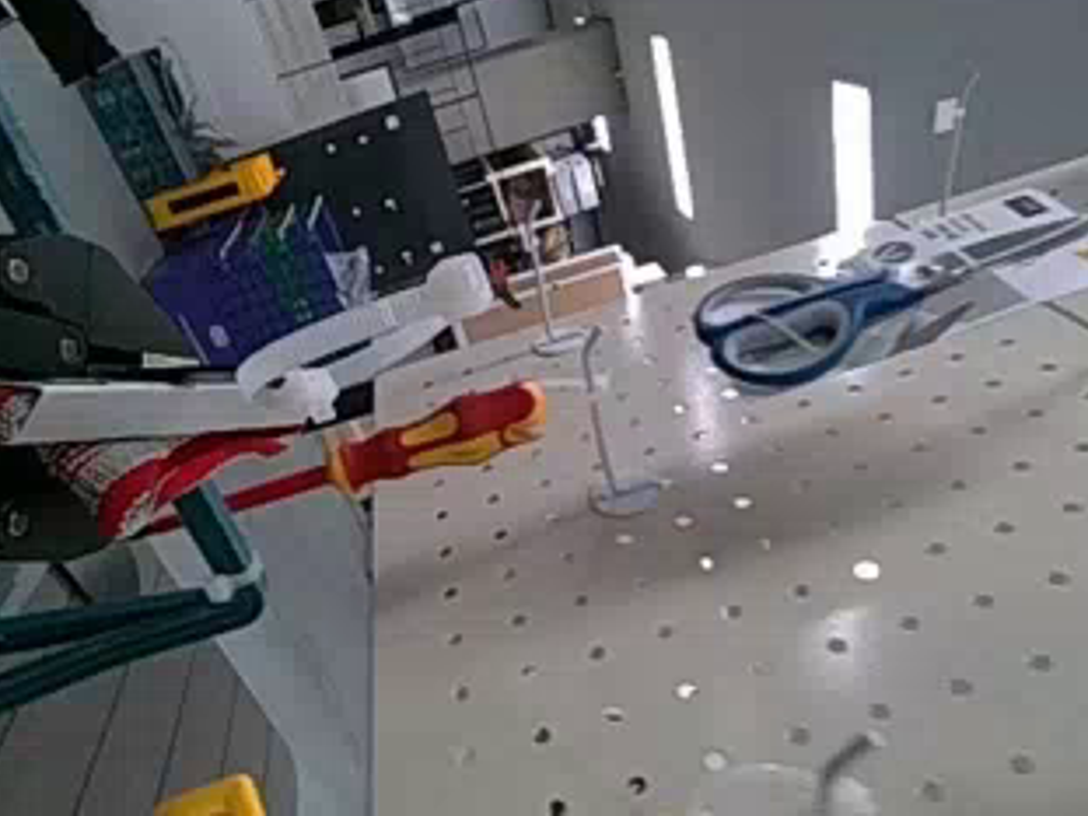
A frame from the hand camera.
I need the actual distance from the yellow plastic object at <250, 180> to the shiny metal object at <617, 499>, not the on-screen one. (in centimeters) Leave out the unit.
285.1
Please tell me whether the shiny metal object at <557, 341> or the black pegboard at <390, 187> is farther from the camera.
black pegboard
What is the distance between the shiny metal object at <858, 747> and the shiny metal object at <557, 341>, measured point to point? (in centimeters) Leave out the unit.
33.3
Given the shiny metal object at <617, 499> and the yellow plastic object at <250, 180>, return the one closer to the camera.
shiny metal object
